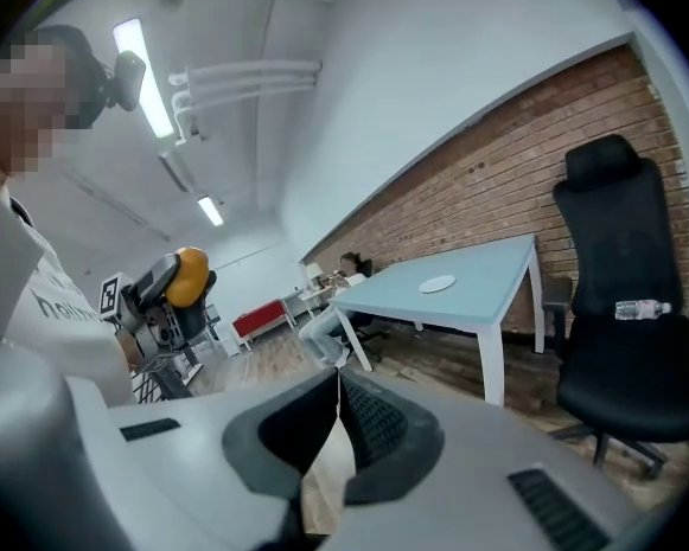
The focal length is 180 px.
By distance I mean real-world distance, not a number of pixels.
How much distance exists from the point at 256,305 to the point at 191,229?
2.656 m

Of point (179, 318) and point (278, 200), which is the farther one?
point (278, 200)

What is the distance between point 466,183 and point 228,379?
3.793 meters

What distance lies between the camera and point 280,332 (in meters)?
3.960

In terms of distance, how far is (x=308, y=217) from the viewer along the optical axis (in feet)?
9.323

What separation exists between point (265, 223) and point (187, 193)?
210.1 cm

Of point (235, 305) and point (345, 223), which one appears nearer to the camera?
point (345, 223)

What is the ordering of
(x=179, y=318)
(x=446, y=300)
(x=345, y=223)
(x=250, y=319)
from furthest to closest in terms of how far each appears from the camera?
(x=250, y=319), (x=345, y=223), (x=446, y=300), (x=179, y=318)

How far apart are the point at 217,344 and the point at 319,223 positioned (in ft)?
18.104

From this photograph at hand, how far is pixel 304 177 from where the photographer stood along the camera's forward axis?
236.5 cm

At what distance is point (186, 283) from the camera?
213mm

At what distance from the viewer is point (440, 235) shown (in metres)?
1.226

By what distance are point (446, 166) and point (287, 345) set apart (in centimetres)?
325.6

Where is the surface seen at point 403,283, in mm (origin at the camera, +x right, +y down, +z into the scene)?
(325, 45, 954)

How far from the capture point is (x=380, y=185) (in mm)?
1341

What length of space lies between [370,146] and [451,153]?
61.6cm

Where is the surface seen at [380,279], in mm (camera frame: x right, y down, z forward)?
(269, 27, 1337)

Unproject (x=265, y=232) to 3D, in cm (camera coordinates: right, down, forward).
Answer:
(-211.8, -115.0, 448.1)

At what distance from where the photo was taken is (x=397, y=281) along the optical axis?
1050 mm

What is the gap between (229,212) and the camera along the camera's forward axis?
12.194 ft

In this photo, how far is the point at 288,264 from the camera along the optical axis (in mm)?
4675

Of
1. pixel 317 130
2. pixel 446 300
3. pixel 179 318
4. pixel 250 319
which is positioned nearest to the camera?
pixel 179 318

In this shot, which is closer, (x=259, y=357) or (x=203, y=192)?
(x=203, y=192)
